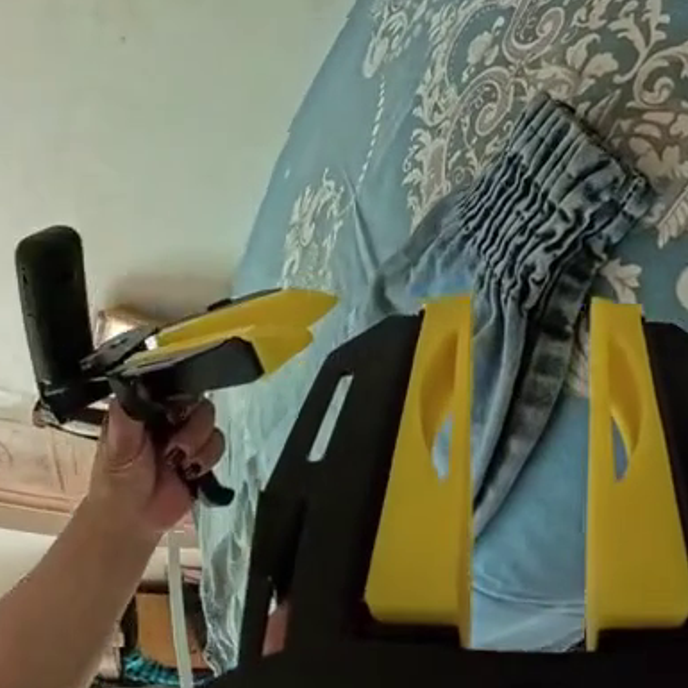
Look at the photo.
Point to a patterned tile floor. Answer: No patterned tile floor visible.
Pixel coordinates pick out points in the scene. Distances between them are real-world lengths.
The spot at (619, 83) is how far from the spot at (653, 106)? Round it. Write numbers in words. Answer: Three centimetres.
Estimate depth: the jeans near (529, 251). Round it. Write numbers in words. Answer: Twenty-two centimetres.
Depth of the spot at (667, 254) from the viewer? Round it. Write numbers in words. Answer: Seventeen centimetres.
